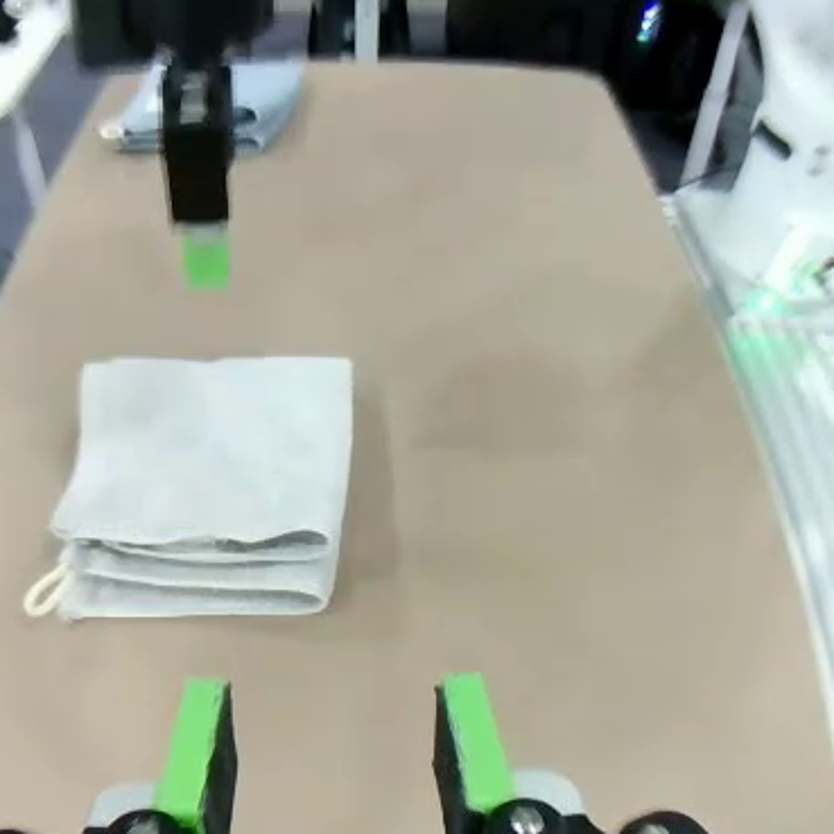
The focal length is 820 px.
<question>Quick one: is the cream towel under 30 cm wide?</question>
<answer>yes</answer>
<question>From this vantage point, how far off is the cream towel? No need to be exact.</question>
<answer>approx. 52 cm</answer>
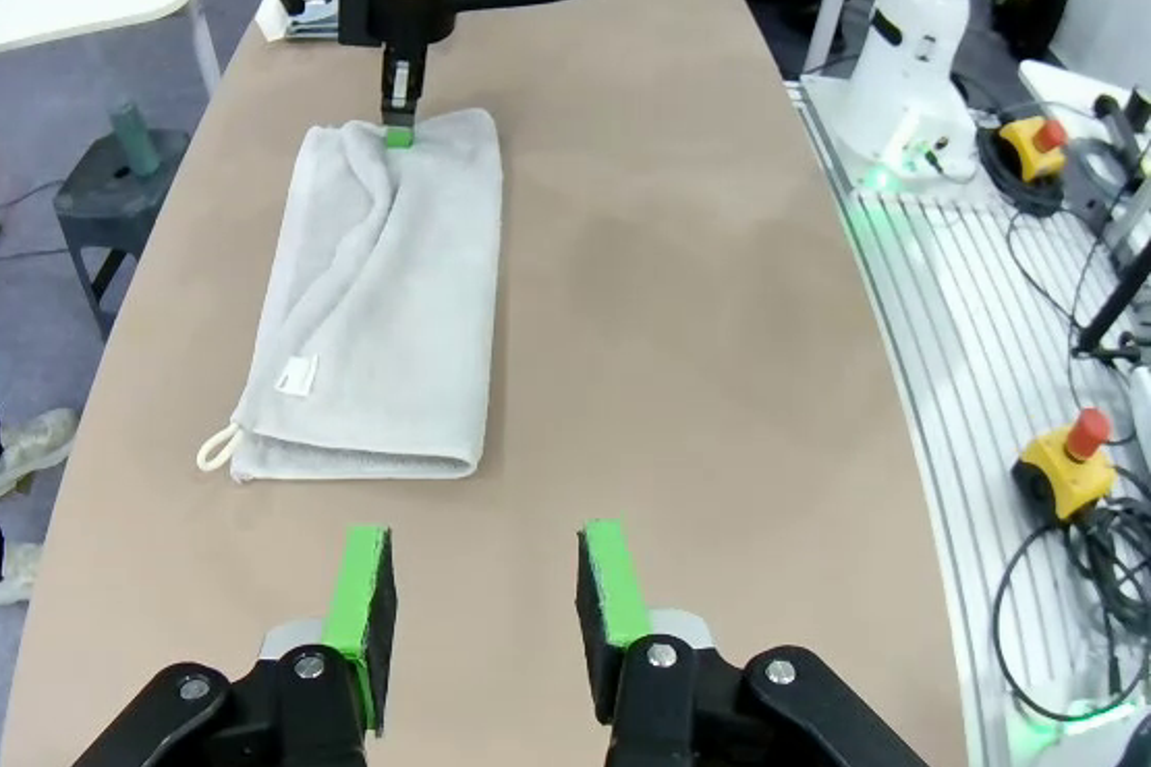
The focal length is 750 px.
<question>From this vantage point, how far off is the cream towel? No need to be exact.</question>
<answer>approx. 55 cm</answer>
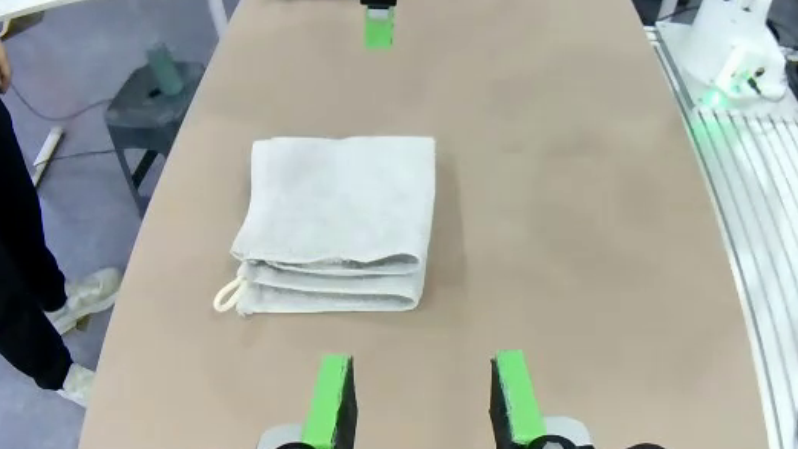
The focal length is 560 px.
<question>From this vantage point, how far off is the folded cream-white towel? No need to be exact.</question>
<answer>approx. 52 cm</answer>
